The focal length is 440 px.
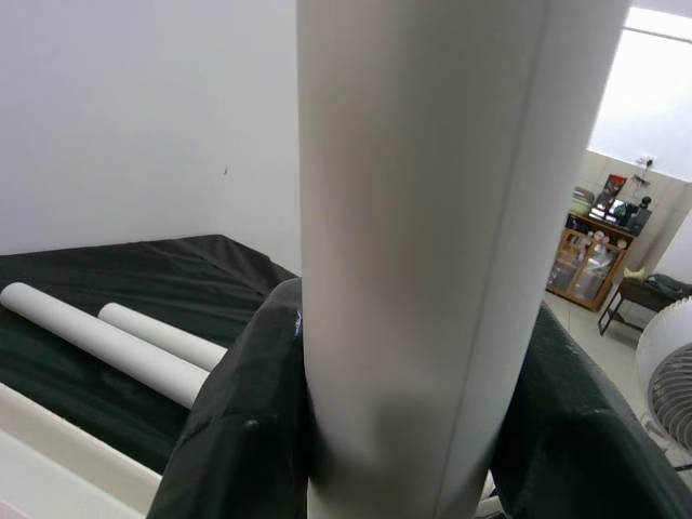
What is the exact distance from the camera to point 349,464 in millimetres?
63

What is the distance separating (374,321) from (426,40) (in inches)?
1.35

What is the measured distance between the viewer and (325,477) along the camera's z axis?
67 mm

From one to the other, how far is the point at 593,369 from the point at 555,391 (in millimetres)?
10

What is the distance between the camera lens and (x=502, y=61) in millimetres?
52

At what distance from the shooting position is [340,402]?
0.060 metres

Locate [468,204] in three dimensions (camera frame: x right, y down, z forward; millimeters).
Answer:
(16, -7, 59)

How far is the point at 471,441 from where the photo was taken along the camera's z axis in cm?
6.1

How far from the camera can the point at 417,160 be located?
0.058 metres

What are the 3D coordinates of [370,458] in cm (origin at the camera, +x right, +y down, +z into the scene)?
(0.3, 2.8, 6.1)

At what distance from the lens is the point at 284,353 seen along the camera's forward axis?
0.062 meters

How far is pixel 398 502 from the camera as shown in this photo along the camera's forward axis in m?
0.064

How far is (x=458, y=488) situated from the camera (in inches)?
2.53

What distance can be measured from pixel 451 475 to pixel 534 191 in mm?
41

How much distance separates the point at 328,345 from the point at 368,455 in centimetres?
1.7

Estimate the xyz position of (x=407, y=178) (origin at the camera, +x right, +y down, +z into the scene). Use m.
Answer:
(0.008, -0.010, 0.059)

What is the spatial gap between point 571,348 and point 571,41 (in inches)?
1.69

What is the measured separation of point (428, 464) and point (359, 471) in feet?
0.033
